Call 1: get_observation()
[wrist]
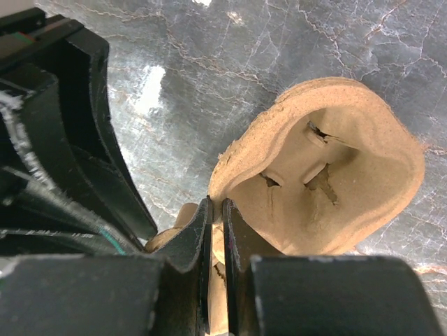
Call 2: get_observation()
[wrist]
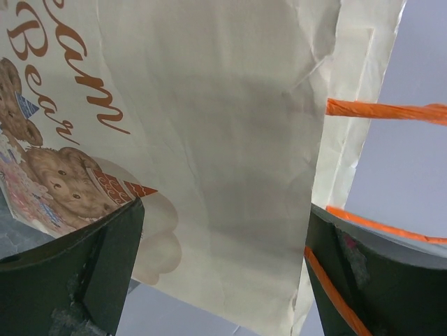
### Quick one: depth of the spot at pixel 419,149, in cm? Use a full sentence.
The distance from the camera to the spot at pixel 419,149 comes out to 54.1 cm.

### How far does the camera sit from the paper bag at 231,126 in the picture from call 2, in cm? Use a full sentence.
The paper bag at 231,126 in the picture from call 2 sits 10.3 cm from the camera.

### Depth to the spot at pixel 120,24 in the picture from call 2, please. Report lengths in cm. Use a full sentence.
The depth of the spot at pixel 120,24 in the picture from call 2 is 10.7 cm.

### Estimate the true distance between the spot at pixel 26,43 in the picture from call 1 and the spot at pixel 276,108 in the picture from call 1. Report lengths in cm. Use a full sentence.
Measured in 3D, the distance from the spot at pixel 26,43 in the picture from call 1 to the spot at pixel 276,108 in the picture from call 1 is 9.8 cm.

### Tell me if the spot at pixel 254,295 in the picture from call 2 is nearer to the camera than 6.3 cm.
No

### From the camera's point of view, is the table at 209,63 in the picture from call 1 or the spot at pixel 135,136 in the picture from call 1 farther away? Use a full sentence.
Between the spot at pixel 135,136 in the picture from call 1 and the table at 209,63 in the picture from call 1, the more distant from the lens is the spot at pixel 135,136 in the picture from call 1.

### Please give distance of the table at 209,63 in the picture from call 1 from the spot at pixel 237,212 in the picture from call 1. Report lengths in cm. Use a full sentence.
The 3D distance between the table at 209,63 in the picture from call 1 and the spot at pixel 237,212 in the picture from call 1 comes to 12.9 cm.

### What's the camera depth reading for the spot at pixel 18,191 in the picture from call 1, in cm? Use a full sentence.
The camera depth at the spot at pixel 18,191 in the picture from call 1 is 11.9 cm.

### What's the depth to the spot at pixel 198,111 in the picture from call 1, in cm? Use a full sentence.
The camera sees the spot at pixel 198,111 in the picture from call 1 at a depth of 22.4 cm.

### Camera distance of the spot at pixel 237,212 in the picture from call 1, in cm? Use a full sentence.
The spot at pixel 237,212 in the picture from call 1 lies at roughly 12.3 cm from the camera.

